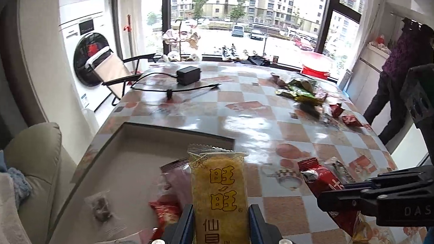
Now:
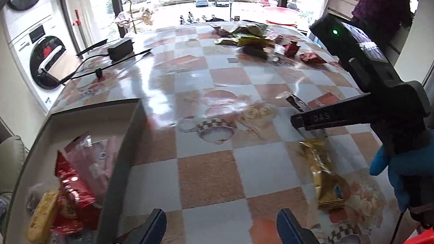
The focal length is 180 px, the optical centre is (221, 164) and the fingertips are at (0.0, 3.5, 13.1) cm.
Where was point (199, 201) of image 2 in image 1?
[280, 232]
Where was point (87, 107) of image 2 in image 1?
[174, 130]
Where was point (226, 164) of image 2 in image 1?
[297, 206]
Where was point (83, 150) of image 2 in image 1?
[186, 176]
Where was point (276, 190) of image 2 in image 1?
[328, 229]
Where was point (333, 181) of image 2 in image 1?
[362, 226]
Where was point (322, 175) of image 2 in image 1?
[357, 222]
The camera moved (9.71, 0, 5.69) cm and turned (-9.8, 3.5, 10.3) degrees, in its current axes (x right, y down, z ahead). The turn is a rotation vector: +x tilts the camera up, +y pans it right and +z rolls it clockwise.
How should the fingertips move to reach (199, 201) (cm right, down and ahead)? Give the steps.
Match in image 1: (280, 232)
Lens distortion: too large to triangulate
Depth by eye ~ 17.6 cm
Right of the camera = (x - centre x) * depth / focal length = (199 - 221) * 17.6 / 180 = -2.2 cm
Down from the camera = (y - centre y) * depth / focal length = (201 - 164) * 17.6 / 180 = 3.6 cm
Offset = (right, down, depth) - fingertips = (-2.2, 3.6, 17.6) - (0.0, 3.5, 13.1) = (-2.2, 0.1, 4.5) cm
Would the fingertips close on that exact spot? no
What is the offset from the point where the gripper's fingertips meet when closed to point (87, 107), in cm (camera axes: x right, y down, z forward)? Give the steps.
Match in image 1: (174, 130)
Lens distortion: too large to triangulate
Depth by eye ~ 20.8 cm
Right of the camera ~ -20.3 cm
Down from the camera ~ -8.7 cm
Offset = (right, down, depth) - fingertips = (-20.3, -8.7, 20.8) - (0.0, 3.5, 13.1) = (-20.3, -12.2, 7.7) cm
Would the fingertips close on that exact spot? no
